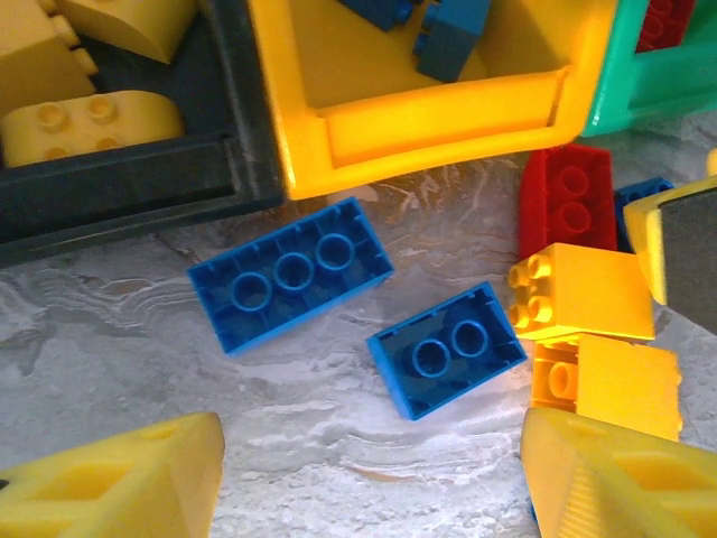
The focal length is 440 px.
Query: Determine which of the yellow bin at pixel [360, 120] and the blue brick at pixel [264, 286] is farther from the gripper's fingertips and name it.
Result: The yellow bin.
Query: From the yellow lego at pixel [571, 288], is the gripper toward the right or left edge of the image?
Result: Left.
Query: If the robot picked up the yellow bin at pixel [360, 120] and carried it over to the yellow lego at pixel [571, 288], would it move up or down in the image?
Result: Down.
